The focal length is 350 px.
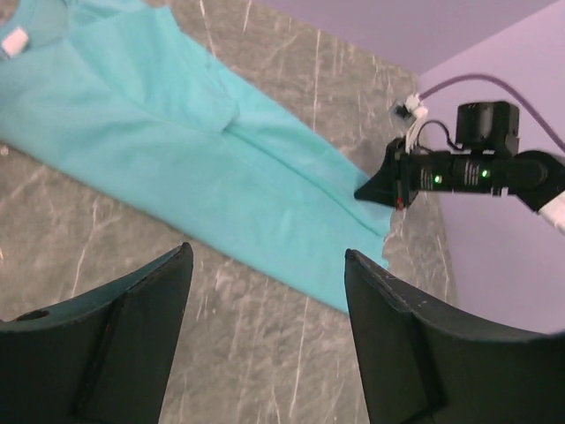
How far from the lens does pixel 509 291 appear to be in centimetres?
70.1

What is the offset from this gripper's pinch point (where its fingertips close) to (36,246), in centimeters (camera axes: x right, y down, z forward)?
(-21.3, 1.1, 15.6)

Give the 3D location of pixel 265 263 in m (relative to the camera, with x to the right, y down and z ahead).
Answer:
(-0.021, 0.064, 0.448)

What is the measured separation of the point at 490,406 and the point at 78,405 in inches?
3.04

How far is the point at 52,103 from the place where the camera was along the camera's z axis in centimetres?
33.1

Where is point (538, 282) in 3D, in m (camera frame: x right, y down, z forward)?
(0.499, 0.132, 0.662)

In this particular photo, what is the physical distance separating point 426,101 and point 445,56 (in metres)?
0.102

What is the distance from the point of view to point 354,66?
26.38 inches

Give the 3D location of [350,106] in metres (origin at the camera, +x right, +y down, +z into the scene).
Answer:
(0.127, -0.199, 0.638)

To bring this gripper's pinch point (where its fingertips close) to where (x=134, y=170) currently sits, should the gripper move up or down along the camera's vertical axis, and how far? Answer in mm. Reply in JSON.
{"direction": "up", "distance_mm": 65}

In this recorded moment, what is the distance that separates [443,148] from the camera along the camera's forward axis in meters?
0.797

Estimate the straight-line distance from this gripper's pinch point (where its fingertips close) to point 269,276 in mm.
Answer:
312

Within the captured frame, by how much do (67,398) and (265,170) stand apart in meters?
0.414

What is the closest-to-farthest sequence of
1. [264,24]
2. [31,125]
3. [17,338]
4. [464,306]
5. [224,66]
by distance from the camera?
1. [17,338]
2. [31,125]
3. [224,66]
4. [264,24]
5. [464,306]

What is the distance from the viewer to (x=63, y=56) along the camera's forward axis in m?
0.344

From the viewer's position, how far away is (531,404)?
0.043 meters

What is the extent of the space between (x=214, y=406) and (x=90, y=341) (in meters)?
0.359

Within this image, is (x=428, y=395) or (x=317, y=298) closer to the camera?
(x=428, y=395)

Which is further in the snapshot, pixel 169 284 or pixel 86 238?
pixel 86 238

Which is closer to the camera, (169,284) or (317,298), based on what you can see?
(169,284)

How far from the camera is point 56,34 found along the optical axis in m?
0.347

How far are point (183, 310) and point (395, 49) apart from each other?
29.75 inches

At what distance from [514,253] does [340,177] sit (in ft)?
1.372

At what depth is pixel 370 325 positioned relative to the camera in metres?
0.106

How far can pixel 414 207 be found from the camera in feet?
2.338

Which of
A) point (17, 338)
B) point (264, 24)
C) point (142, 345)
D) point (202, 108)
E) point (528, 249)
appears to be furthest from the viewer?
point (528, 249)

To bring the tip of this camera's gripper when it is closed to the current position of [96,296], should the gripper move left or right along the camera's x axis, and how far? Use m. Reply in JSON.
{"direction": "left", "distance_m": 0.043}
